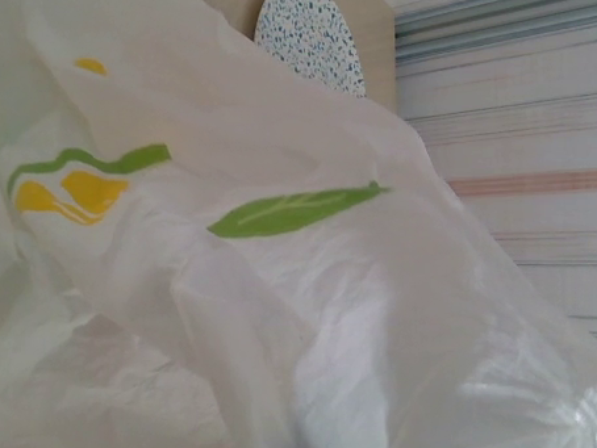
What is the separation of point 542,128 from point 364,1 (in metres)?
0.314

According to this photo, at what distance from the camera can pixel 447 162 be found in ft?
2.711

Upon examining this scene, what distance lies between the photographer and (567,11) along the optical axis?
0.747 meters

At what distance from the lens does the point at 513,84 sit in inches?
30.75

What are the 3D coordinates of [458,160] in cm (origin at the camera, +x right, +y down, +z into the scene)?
(25.0, -9.8, 82.0)

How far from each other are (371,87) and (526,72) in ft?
0.795

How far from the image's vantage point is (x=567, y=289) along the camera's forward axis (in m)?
0.741

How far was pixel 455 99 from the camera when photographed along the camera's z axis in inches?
32.39

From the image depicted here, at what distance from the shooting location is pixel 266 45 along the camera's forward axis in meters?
0.477

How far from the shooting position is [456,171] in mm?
819

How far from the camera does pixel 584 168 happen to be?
2.412 ft

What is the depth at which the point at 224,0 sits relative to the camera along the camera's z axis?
17.11 inches

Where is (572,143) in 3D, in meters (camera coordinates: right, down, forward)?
(0.388, -0.113, 0.743)

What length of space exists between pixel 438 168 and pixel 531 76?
184 mm

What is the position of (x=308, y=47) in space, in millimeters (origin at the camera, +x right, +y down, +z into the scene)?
(10, -186, 552)
